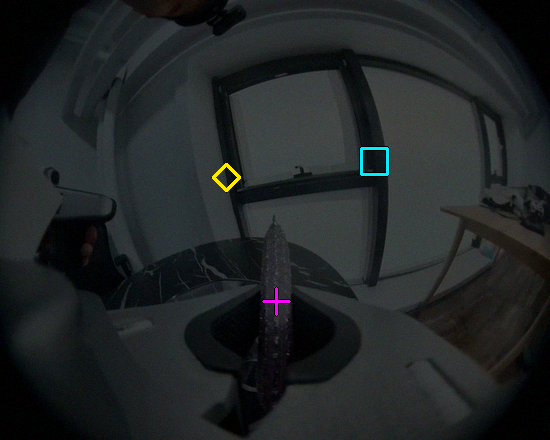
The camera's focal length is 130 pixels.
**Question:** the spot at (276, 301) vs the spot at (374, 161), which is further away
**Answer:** spot at (374, 161)

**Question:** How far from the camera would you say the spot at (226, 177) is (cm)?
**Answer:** 76.0

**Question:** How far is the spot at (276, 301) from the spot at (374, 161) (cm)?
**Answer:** 86.0

